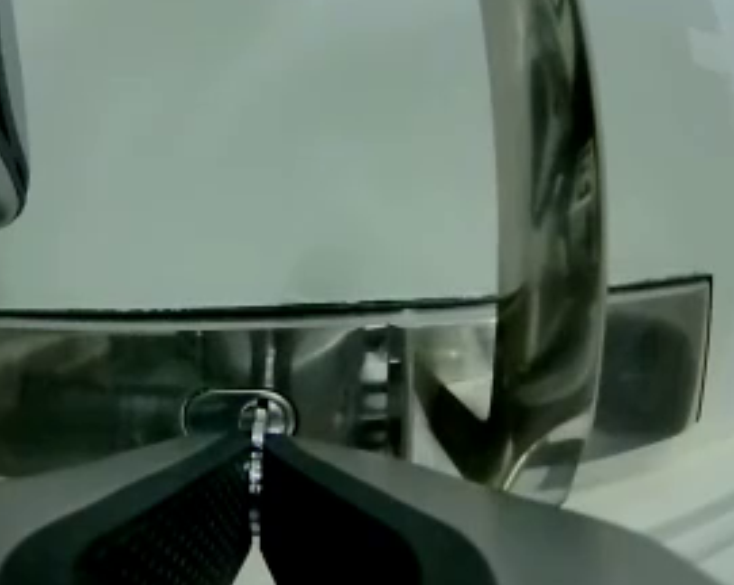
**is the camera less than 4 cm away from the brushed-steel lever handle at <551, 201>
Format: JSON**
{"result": false}

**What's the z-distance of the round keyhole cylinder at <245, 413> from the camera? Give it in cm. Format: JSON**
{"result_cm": 13.3}

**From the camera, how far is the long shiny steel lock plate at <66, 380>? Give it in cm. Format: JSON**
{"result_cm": 12.3}

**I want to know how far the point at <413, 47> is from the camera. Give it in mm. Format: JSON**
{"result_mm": 139}

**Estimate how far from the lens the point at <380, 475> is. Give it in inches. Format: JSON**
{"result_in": 3.7}

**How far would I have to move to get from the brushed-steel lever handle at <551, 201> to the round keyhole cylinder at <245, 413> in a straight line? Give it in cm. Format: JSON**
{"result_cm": 11.1}

